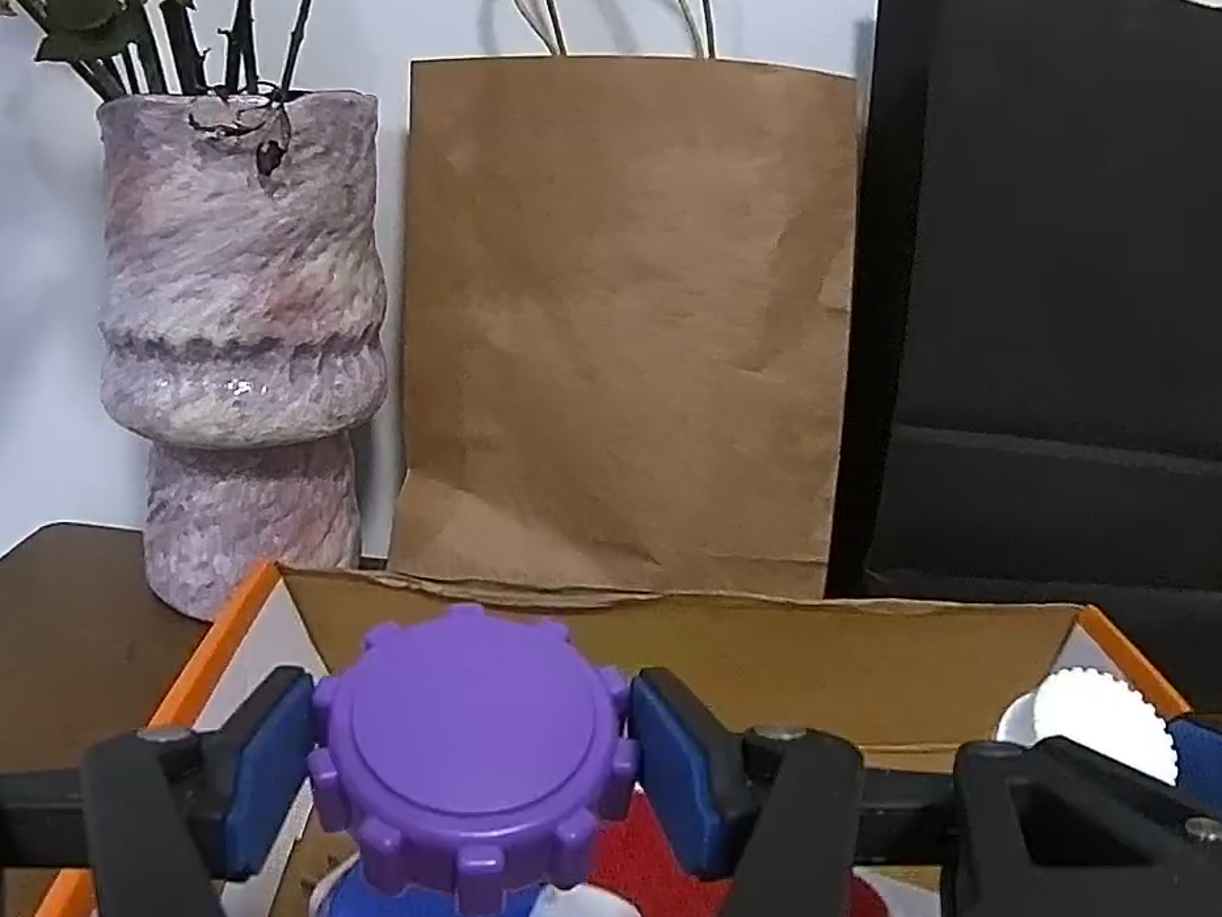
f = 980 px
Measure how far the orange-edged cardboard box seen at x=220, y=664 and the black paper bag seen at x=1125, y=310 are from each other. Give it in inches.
About 14.6in.
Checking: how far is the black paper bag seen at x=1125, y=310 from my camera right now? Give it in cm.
Approximately 33.7cm.
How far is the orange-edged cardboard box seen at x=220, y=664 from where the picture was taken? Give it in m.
It's roughly 0.292m from the lens.
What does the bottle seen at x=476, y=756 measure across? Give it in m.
About 0.047m, judging by the image.
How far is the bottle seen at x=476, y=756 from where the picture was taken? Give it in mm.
It's roughly 136mm from the lens.
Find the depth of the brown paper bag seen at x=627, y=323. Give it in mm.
I'd estimate 415mm.
